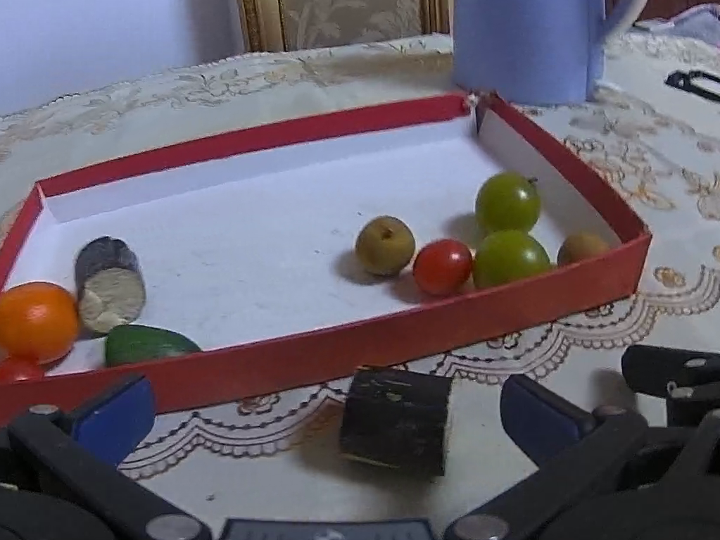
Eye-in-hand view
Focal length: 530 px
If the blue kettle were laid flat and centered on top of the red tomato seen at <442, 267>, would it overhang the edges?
Yes.
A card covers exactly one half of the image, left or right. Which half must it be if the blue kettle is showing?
Left.
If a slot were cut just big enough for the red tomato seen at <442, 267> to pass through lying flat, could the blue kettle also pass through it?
No.
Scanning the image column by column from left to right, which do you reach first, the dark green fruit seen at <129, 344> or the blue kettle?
The dark green fruit.
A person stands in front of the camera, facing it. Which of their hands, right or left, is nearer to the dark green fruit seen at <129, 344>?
Right.
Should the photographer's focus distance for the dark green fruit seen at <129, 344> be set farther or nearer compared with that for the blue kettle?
Nearer.
